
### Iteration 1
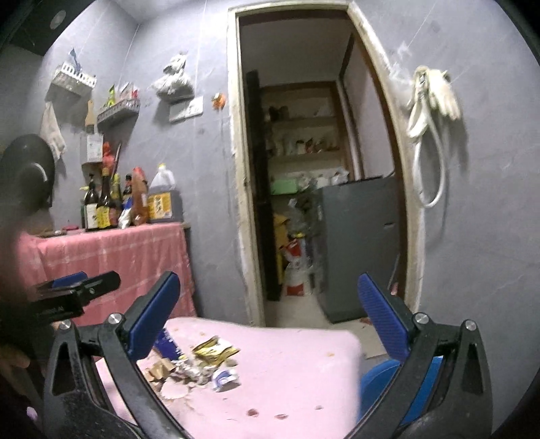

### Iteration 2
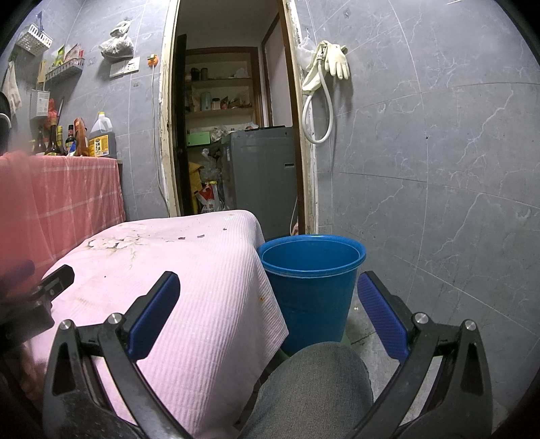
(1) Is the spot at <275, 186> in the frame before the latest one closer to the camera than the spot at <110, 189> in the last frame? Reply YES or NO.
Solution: NO
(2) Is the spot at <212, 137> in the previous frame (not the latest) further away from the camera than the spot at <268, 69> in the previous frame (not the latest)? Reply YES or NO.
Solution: NO
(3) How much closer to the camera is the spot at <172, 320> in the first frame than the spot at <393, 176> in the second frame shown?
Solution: 20.9cm
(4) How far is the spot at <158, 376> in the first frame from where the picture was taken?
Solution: 21.9cm
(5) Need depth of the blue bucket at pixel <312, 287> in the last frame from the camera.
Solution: 37.5cm
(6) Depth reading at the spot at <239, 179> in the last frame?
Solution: 132.0cm
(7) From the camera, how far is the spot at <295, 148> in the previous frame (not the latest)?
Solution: 203.2cm
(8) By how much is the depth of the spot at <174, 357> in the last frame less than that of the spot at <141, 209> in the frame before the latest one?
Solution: 55.8cm
